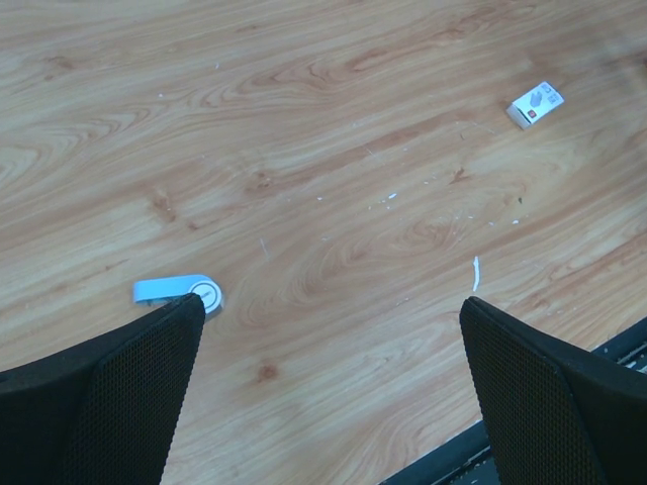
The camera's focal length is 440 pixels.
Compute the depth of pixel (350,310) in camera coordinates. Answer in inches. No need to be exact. ~15in
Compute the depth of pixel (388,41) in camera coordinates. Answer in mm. ~478mm
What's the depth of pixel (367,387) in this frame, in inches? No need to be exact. ~14in
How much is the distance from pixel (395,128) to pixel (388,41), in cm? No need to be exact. ~11cm
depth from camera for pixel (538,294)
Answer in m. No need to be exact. ~0.40m
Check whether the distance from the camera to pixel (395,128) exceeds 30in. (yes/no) no
